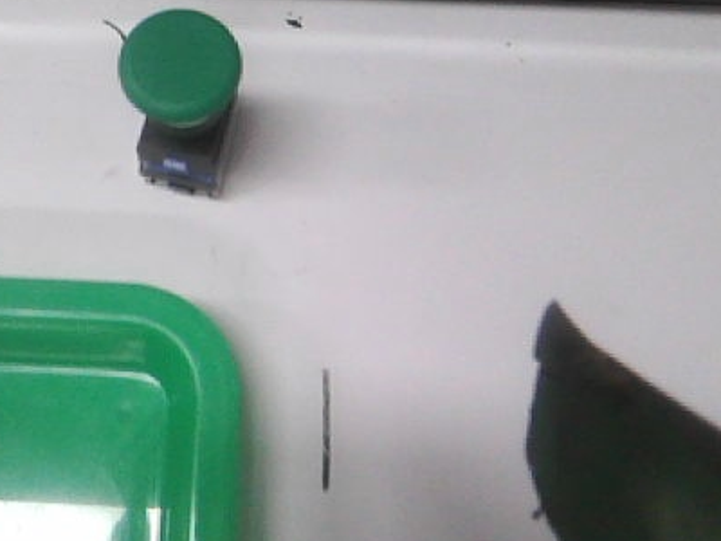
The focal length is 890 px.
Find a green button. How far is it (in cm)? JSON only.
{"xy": [181, 64], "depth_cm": 26.9}
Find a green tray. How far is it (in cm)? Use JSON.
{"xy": [103, 386], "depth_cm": 30.3}
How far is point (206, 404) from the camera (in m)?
0.28
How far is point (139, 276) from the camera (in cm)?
31.8
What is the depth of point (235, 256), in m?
0.32
